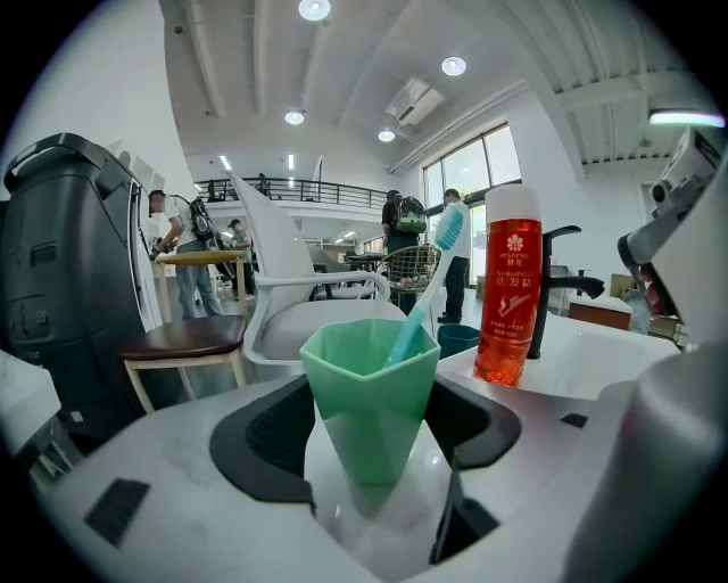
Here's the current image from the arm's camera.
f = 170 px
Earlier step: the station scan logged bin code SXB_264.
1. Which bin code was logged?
The logged bin code was SXB_264.
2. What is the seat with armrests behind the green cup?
A white chair
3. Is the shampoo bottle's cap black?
No, the shampoo bottle's cap is white.
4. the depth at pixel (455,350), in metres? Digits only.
0.78
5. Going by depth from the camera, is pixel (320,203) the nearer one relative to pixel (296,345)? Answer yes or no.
No.
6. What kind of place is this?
It's a large, bright indoor space with white walls, a high ceiling and an upper level with a railing.
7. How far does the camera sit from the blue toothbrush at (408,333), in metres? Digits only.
0.10
